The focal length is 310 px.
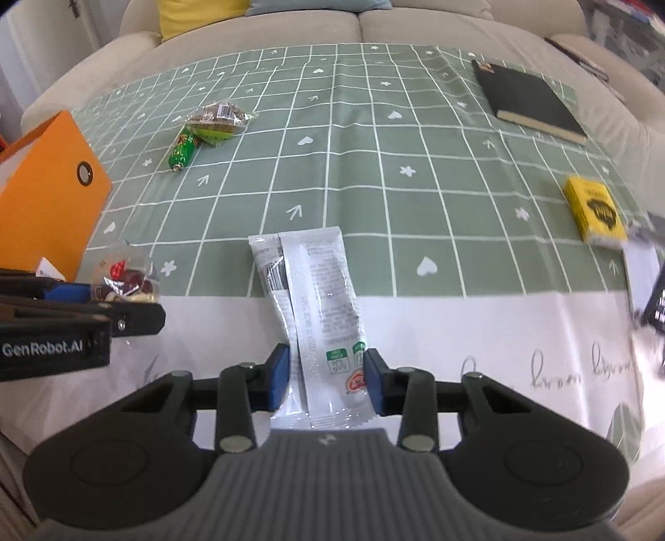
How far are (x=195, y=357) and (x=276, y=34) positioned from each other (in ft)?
2.260

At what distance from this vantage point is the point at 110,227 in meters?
0.251

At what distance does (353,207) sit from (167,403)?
0.197 m

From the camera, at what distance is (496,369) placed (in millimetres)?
164

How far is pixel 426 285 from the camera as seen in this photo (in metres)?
0.196

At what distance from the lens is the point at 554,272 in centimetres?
19.3

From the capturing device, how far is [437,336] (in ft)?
0.585

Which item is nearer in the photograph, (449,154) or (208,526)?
(208,526)

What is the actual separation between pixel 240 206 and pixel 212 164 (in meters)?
0.077

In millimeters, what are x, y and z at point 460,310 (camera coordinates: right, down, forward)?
(84, 19, 185)

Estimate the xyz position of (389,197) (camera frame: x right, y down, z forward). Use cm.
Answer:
(4.9, -6.7, 23.8)

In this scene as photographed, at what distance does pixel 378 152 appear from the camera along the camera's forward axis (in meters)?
0.268

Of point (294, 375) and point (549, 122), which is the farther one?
point (549, 122)

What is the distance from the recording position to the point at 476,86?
13.66 inches

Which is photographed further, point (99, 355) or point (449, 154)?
point (449, 154)

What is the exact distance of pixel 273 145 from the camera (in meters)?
0.285

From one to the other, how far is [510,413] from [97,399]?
0.240 m

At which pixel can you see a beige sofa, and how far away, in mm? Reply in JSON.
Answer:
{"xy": [361, 29], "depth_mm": 555}
